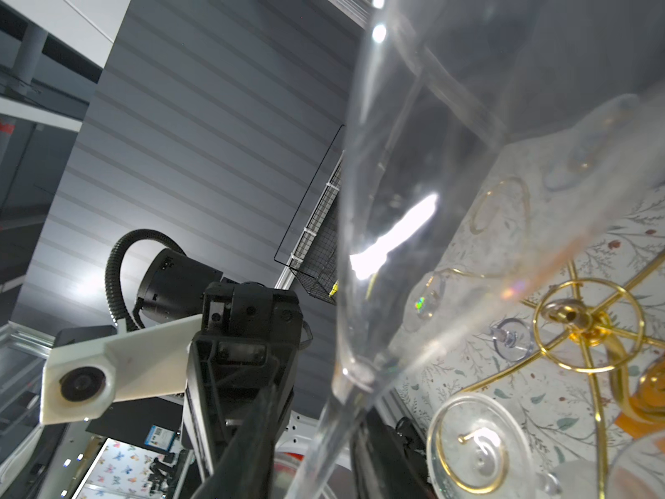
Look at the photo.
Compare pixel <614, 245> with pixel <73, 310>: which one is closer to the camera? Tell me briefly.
Pixel <614, 245> sits closer.
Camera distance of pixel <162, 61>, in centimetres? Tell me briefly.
Roughly 58.3 centimeters.
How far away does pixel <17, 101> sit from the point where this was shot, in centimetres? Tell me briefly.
I'd say 156.0 centimeters.
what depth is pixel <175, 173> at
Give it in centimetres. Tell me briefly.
Looks like 63.6 centimeters.
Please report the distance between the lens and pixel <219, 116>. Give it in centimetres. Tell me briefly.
Its depth is about 63.7 centimeters.
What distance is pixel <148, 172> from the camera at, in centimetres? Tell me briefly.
I'd say 61.9 centimeters.
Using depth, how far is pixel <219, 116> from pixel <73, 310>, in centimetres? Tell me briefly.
About 55.9 centimeters, straight-line.
